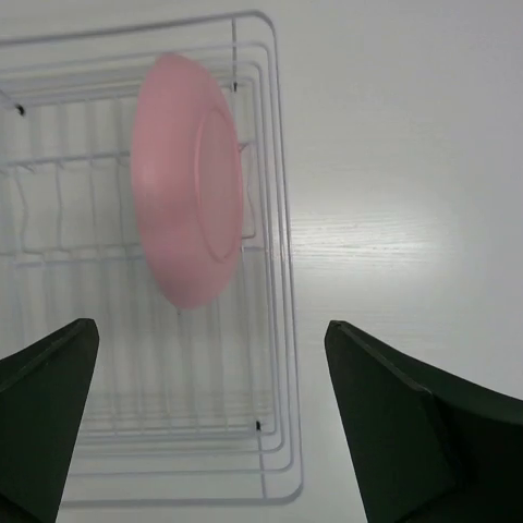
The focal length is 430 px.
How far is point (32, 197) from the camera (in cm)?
46.6
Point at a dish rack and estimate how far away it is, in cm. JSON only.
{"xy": [24, 119], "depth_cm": 46.1}
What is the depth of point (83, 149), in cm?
45.9
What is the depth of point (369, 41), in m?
0.43
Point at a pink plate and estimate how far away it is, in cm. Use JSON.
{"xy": [186, 158], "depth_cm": 27.0}
